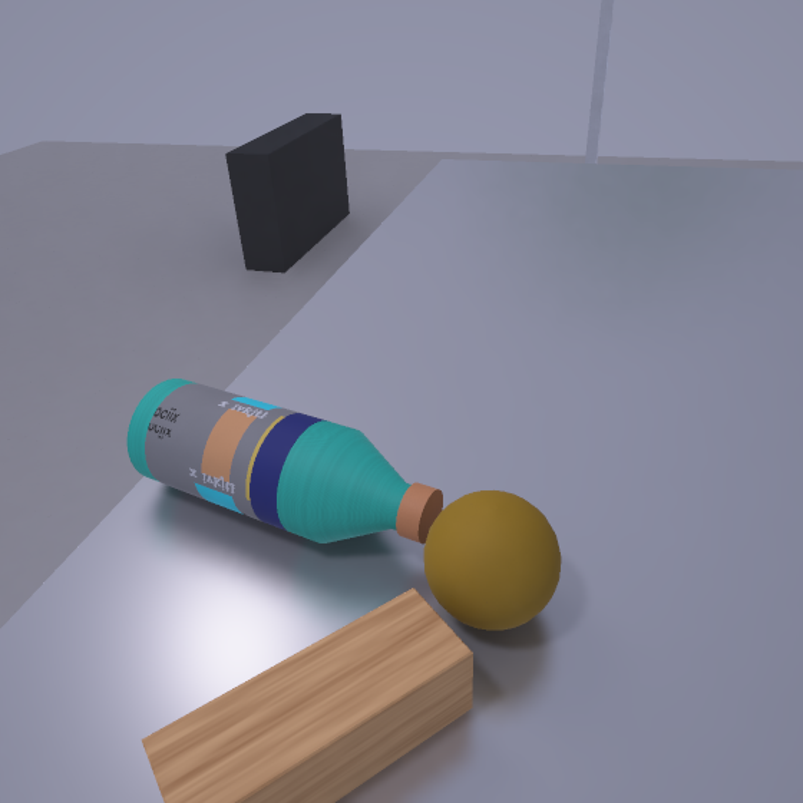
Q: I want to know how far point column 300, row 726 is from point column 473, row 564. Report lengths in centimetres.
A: 9.8
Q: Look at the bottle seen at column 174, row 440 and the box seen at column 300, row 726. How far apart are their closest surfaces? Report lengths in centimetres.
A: 4.0
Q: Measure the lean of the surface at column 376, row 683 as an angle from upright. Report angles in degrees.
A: 90
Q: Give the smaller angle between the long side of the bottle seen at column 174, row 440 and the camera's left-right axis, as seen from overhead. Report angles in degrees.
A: 28
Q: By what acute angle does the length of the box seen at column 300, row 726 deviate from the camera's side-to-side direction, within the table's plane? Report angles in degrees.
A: 34
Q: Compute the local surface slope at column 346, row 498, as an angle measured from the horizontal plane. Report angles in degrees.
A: 60
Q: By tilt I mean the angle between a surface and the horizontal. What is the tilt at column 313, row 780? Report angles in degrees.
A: 90
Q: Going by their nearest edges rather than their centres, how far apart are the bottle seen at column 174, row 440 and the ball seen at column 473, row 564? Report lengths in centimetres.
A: 0.7
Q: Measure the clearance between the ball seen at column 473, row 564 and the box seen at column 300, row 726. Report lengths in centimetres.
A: 1.1
